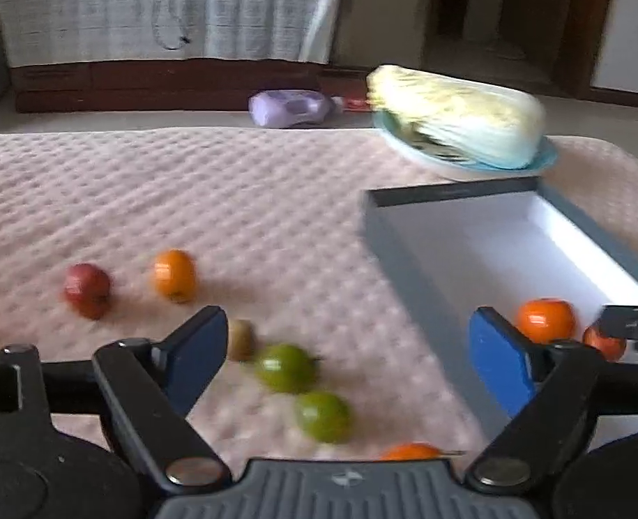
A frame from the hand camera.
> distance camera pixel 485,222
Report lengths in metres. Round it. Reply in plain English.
Measured from the camera, pixel 485,222 is 0.44 m away.
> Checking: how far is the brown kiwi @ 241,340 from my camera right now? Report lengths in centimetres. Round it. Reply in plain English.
The z-distance from the camera to the brown kiwi @ 241,340 is 30 cm.
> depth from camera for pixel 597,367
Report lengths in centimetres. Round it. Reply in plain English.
From the viewpoint of this photo, pixel 597,367 is 9 cm away.
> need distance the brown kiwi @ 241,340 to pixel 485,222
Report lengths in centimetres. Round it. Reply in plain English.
From the brown kiwi @ 241,340 to pixel 485,222 it is 25 cm.
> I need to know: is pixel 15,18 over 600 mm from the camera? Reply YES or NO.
YES
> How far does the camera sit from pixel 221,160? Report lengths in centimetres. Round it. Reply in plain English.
The camera sees pixel 221,160 at a depth of 50 cm.
